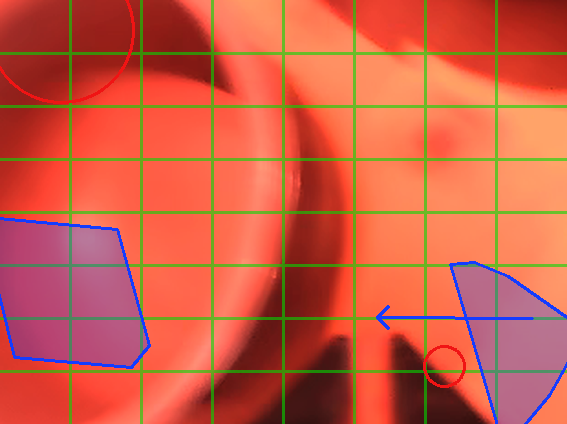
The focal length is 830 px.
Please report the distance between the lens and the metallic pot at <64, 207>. 385 millimetres
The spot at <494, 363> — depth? 319 millimetres
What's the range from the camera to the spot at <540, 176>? 321 millimetres
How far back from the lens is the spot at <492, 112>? 332 millimetres
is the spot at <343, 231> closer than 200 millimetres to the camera No
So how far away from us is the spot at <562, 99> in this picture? 321 millimetres
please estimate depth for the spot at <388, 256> 343 millimetres
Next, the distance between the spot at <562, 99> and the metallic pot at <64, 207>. 223 millimetres
